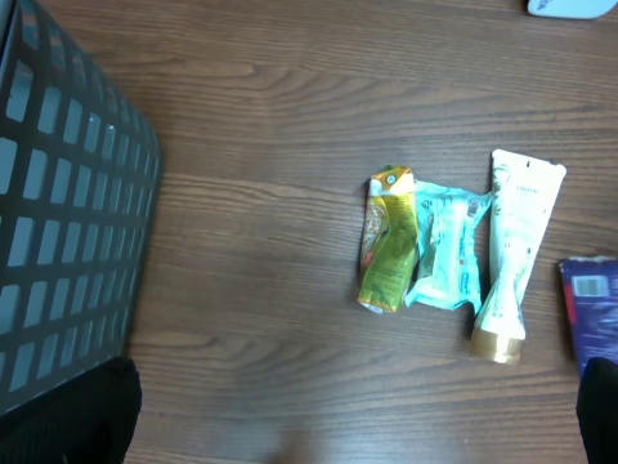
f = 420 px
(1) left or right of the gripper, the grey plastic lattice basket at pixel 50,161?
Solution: left
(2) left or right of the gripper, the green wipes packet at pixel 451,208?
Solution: right
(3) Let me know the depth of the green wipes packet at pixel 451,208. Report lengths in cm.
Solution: 40.3 cm
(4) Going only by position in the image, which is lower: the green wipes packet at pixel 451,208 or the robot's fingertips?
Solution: the robot's fingertips
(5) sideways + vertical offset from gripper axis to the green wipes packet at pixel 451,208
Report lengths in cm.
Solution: 9.5 cm to the right / 8.3 cm down
